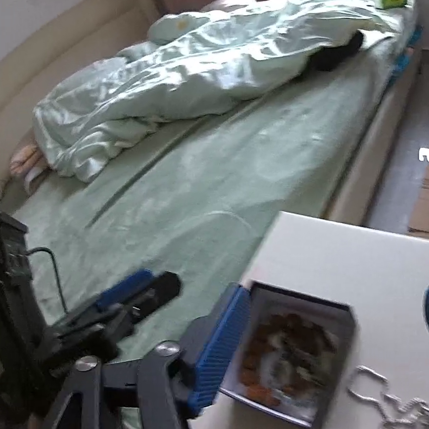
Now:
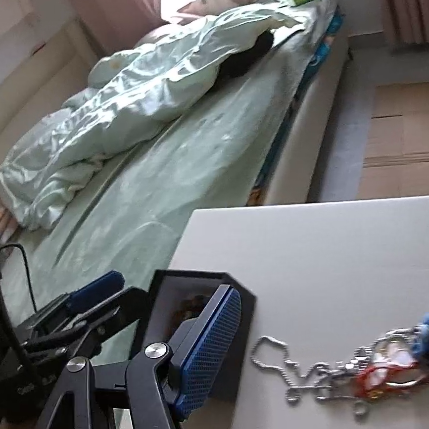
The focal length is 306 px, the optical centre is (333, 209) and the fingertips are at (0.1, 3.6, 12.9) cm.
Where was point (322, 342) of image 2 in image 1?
[417, 379]
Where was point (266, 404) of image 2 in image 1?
out of view
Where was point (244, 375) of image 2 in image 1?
[336, 404]
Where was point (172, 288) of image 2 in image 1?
[263, 300]
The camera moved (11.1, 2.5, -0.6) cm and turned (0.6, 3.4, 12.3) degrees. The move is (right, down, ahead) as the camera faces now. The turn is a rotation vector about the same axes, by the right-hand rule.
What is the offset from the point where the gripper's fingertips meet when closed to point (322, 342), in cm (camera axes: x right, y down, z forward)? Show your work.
In image 1: (417, 379)
Lens distortion: too large to triangulate
Estimated depth ≈ 25.0 cm
Right of the camera ≈ -1.0 cm
Down from the camera ≈ 11.7 cm
Offset = (right, down, depth) − fingertips = (-1.0, 11.7, 25.0) − (0.1, 3.6, 12.9) = (-1.1, 8.1, 12.1) cm
Is that point where the fingertips would close? no
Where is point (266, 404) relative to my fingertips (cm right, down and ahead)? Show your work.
In image 1: out of view, so can't triangulate
Estimated depth ≈ 22.5 cm
Right of the camera ≈ -6.0 cm
Down from the camera ≈ 17.2 cm
Offset = (right, down, depth) − fingertips = (-6.0, 17.2, 22.5) − (0.1, 3.6, 12.9) = (-6.1, 13.6, 9.6) cm
Is that point where the fingertips would close? no
